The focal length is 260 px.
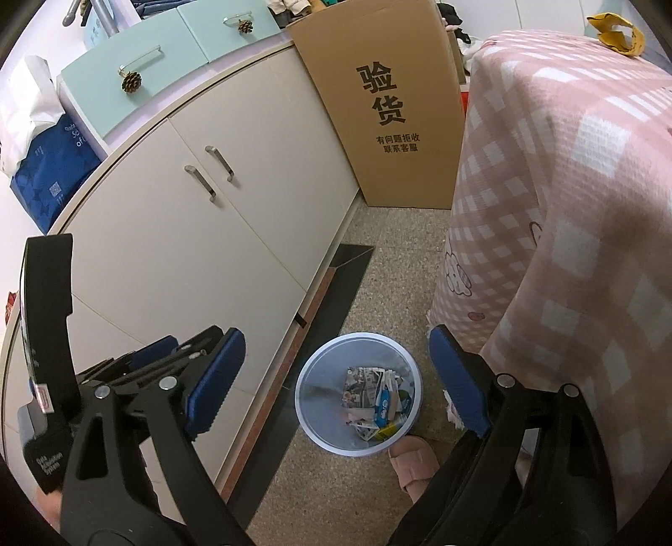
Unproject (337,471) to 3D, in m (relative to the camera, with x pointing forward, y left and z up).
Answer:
(0.529, 0.002, -0.577)

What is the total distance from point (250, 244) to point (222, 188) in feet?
0.535

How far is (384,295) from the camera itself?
0.829 metres

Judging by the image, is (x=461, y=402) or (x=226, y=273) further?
(x=226, y=273)

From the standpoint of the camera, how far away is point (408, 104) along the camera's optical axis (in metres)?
0.674

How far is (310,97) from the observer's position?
745mm

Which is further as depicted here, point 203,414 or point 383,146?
point 383,146

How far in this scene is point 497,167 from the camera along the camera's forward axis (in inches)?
4.76

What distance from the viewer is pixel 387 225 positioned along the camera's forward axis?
3.326 feet

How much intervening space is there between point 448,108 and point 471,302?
65.2 centimetres

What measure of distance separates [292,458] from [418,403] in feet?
1.626

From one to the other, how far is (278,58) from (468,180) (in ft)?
2.450

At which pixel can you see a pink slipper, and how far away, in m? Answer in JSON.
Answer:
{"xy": [414, 460], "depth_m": 0.448}

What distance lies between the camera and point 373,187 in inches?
40.30

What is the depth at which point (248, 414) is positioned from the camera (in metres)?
0.653

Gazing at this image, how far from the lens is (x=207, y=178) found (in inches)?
19.66

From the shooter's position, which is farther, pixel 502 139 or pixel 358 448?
pixel 358 448

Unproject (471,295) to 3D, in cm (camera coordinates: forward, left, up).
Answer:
(25.1, -14.3, -4.0)
